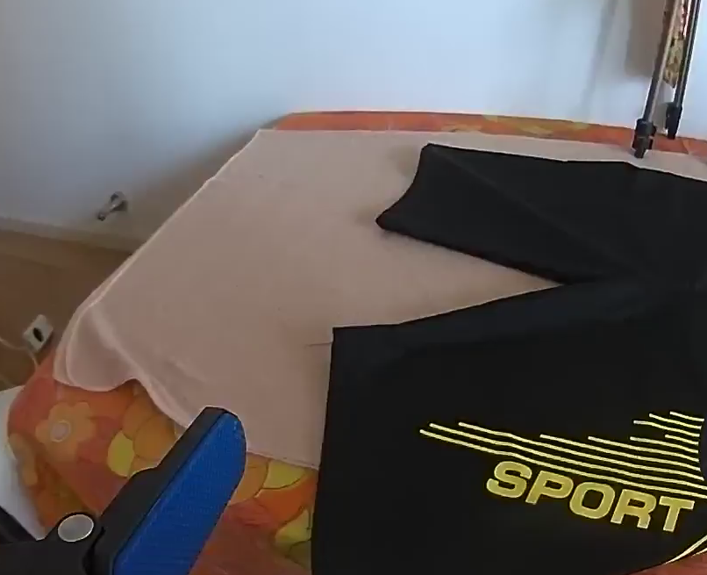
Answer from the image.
Which one is less deep in the scene, the surface at x=82, y=10 or the surface at x=489, y=398? -> surface at x=489, y=398
i need the depth for the surface at x=690, y=363
(in cm) Number only. -> 30.7
What's the camera's distance to the surface at x=378, y=396, in cm? Number only. -> 33.5
What depth would a depth sensor at the camera report for the surface at x=310, y=303, in cm? Number only. -> 42.5
What's farther from the viewpoint: the surface at x=577, y=159 or the surface at x=88, y=89? -> surface at x=88, y=89
